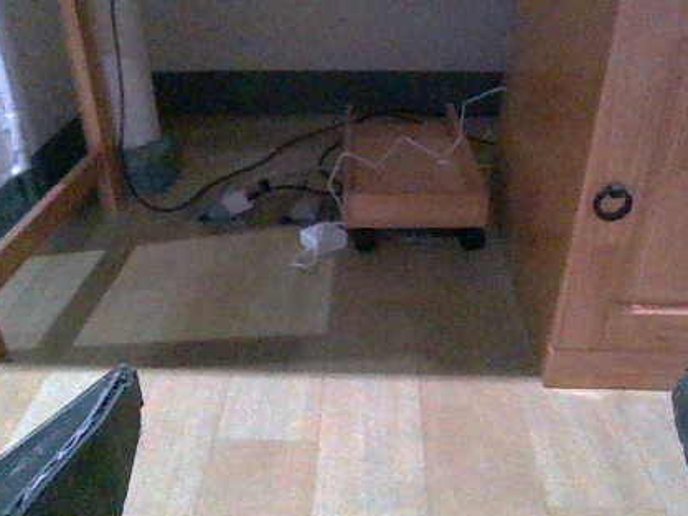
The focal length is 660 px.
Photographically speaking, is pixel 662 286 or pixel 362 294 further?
pixel 362 294

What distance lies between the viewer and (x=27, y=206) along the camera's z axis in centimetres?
122.0

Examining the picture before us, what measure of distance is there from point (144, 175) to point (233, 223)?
0.861 feet

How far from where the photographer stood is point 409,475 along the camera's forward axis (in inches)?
29.85

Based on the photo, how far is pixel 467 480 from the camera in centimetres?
74.9

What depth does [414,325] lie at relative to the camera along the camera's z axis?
3.227ft

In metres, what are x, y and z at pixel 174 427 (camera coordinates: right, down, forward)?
(-0.212, 0.212, 0.826)

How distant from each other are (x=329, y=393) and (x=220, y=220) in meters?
0.513

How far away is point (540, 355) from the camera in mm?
888

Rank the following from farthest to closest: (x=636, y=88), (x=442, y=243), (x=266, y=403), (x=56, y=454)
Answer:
(x=442, y=243), (x=266, y=403), (x=636, y=88), (x=56, y=454)

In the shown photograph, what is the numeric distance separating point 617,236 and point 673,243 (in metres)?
0.066

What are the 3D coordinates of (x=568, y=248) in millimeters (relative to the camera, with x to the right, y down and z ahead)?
(263, -12, 767)

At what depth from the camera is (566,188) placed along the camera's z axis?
30.64 inches

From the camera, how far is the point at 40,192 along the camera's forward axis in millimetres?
1244

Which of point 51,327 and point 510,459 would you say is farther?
point 51,327

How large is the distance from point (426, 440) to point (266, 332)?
30.2 cm

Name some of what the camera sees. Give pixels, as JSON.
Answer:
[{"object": "ring handle", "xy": [614, 198]}]

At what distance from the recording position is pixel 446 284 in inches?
42.08
